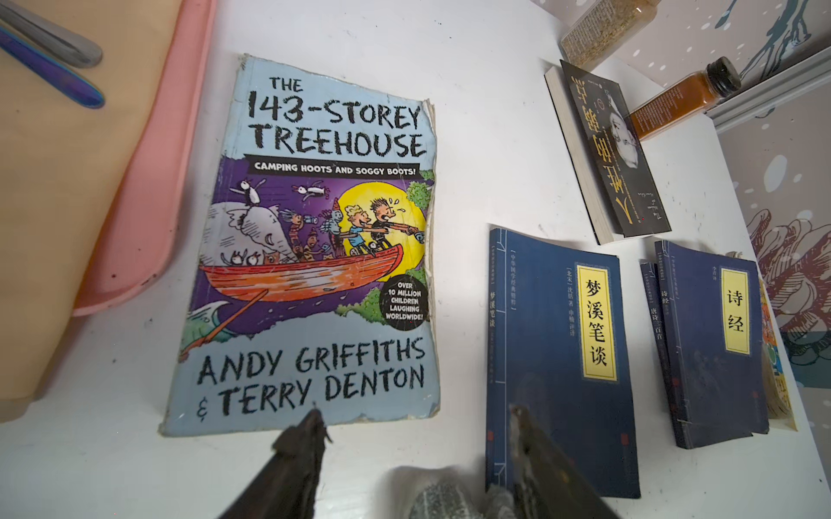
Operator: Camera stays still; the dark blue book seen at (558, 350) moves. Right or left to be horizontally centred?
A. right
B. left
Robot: B
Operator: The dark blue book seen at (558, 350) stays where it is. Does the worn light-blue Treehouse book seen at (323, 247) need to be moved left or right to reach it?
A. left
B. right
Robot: B
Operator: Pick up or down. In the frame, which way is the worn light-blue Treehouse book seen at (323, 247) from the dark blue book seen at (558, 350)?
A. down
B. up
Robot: B
